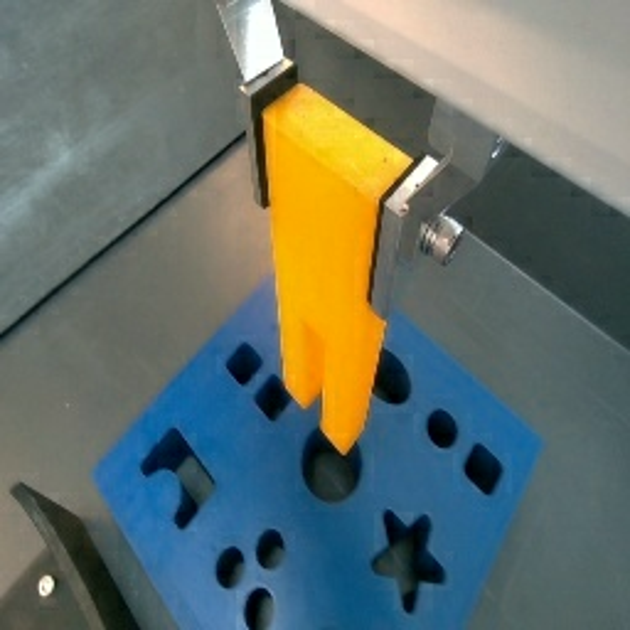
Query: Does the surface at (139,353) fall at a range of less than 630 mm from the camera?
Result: Yes.
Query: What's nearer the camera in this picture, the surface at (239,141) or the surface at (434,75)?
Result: surface at (434,75)
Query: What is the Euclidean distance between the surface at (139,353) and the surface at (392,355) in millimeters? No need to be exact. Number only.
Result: 232
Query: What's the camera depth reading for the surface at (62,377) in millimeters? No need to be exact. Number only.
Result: 348
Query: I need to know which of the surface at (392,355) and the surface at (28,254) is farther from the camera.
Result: surface at (28,254)
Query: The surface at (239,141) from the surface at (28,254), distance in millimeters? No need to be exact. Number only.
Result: 251
